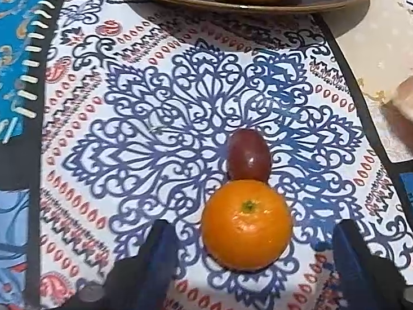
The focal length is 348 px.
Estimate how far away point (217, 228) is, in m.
0.117
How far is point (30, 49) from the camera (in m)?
0.164
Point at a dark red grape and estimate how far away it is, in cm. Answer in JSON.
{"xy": [248, 155], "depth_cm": 14.2}
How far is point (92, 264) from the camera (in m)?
0.121
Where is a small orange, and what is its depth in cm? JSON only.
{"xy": [247, 224], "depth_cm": 11.6}
